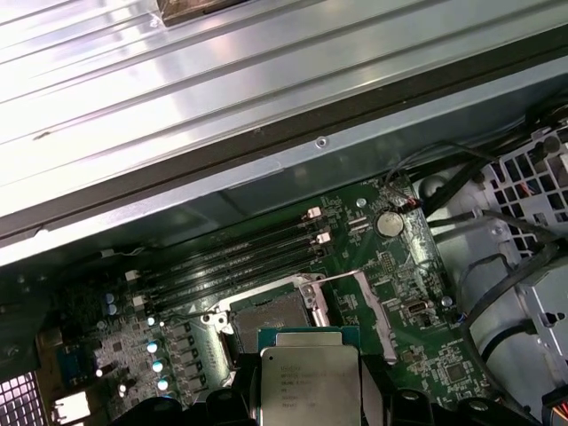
Between point (398, 208) and point (556, 159), the one closer to the camera is point (556, 159).
Between point (333, 226) and point (556, 159), the distance is 151 mm.
The distance separating point (398, 208) and point (495, 139) is roughly 92 mm.
Of point (355, 392) and point (495, 139), the camera is farther from point (495, 139).
